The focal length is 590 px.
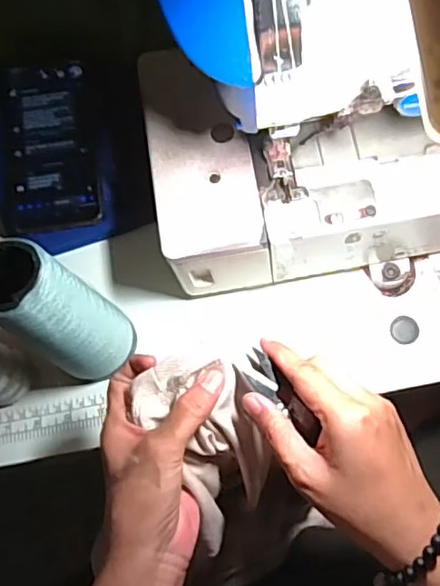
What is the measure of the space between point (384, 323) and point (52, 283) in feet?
0.927

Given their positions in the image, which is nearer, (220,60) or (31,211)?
(220,60)

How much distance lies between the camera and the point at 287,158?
44.0 centimetres

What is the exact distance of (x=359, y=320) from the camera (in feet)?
1.694

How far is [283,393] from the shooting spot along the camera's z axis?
36.2 cm

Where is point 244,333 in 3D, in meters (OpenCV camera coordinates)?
(0.024, 0.037, 0.532)

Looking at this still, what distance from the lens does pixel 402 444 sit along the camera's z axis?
33.2cm

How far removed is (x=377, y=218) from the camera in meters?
0.422

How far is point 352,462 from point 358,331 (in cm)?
21.4

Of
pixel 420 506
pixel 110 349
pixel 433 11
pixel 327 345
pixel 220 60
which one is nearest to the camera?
pixel 433 11

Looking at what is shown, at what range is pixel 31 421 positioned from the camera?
0.514 m

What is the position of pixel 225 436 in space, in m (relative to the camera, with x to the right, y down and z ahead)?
(0.005, 0.091, 0.373)

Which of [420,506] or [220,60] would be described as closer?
[220,60]

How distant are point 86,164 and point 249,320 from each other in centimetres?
20.0

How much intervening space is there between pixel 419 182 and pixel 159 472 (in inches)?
10.83

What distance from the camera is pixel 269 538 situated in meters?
0.511

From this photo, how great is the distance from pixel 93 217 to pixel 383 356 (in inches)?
11.08

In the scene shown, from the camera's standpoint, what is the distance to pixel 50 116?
0.555 metres

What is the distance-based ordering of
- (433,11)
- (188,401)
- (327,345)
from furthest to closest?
(327,345) → (188,401) → (433,11)

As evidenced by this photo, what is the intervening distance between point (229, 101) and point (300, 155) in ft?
0.361

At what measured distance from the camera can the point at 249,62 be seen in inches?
11.14

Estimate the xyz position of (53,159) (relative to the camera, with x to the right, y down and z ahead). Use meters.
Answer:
(-0.145, -0.118, 0.545)
